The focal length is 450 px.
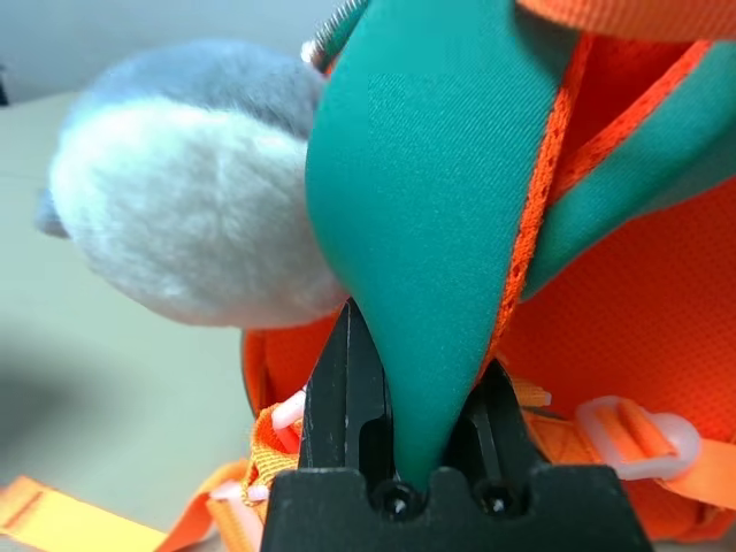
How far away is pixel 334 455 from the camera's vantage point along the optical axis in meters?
0.076

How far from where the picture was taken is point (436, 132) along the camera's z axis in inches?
3.10

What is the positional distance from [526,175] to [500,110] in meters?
0.011

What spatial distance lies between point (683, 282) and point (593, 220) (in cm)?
9.0

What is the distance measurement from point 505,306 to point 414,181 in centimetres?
2.7

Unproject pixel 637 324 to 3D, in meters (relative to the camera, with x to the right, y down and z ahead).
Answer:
(0.092, 0.017, 0.148)

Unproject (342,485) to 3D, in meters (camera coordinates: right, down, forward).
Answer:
(-0.002, 0.030, 0.063)

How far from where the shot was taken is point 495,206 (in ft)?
0.249

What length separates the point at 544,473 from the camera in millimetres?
65

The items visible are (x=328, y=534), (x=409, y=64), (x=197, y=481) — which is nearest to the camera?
(x=328, y=534)

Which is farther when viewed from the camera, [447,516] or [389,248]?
[389,248]

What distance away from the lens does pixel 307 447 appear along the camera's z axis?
7.8 cm

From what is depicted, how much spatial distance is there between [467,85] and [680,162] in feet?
0.115

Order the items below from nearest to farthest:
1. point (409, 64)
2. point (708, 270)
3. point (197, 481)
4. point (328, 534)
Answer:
point (328, 534) → point (409, 64) → point (708, 270) → point (197, 481)

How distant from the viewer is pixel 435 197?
80mm

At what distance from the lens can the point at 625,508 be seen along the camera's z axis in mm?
61

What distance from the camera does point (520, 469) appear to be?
7.4cm

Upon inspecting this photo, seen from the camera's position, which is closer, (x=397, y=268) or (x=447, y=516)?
(x=447, y=516)

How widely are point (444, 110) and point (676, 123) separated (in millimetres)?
35

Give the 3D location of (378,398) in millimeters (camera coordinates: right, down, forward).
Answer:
(4, 23, 84)

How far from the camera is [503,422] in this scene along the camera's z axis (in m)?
0.081

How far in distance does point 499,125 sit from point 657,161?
0.96 inches
